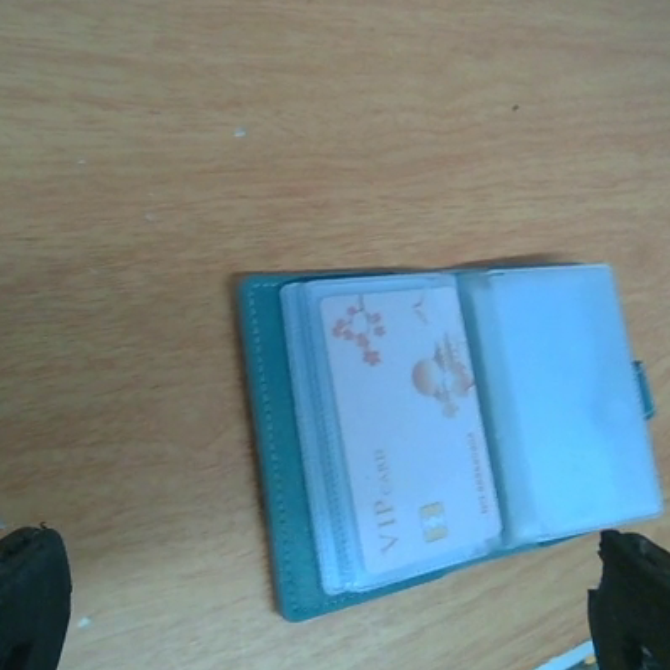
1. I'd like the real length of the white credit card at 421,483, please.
85 mm.
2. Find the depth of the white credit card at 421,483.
209 mm.
